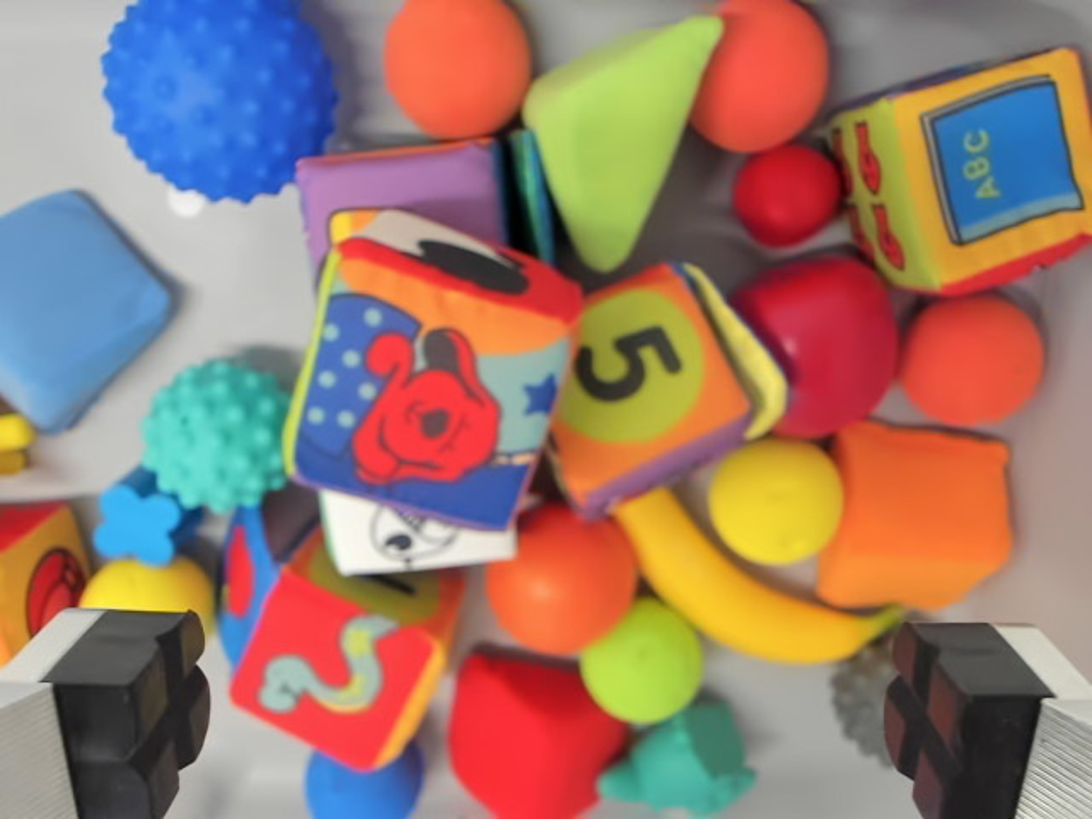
Dragging the square cushion at <918, 512> to the right in the image: away from the centre or toward the centre?

away from the centre

Tapping the banana on its right edge sends it which way, away from the centre or toward the centre of the image?

toward the centre

If I add a logo on one half, which half makes it overlap the cube marked ABC, left or right?

right

To avoid crossing, the arm entering from the image's left edge should take which object, the banana or the spiky ball at <219, 86>?

the spiky ball

With scissors working down from the picture's top, which of the banana or the wedge do they reach first?

the wedge

If a cloth were dragged sideways across the view toward the right, which would be the final one it met, the small ball at <775, 500> or the cube marked ABC?

the cube marked ABC

